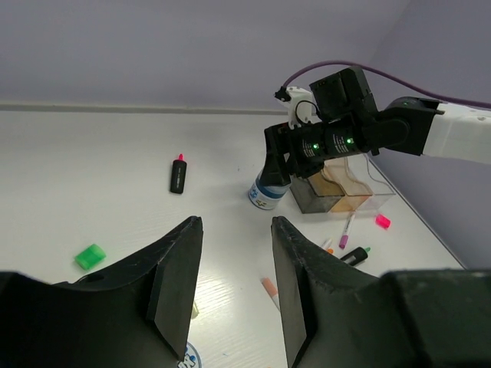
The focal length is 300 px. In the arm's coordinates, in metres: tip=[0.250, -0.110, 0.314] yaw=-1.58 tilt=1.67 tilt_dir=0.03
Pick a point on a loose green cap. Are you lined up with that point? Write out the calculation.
Loose green cap: at (90, 257)
Spot straight below the gripper: below the picture
Offset right in the picture ≈ -0.113 m
Offset up in the picture ≈ 0.125 m
Picture right, in the arm's axes = (cos(yaw), sin(yaw)) = (cos(-1.58), sin(-1.58)) = (-0.009, -1.000)
Picture up, in the arm's axes = (-sin(yaw), cos(yaw)) = (1.000, -0.009)
Move = offset right × picture right + offset up × picture up = -0.113 × (-0.009, -1.000) + 0.125 × (1.000, -0.009) = (0.126, 0.112) m
Target = tip + move = (0.250, -0.110) + (0.126, 0.112) = (0.376, 0.002) m
Distance to move = √(0.126² + 0.112²) = 0.169 m
Lined up (within 0.02 m)? 0.169 ≥ 0.02, so no
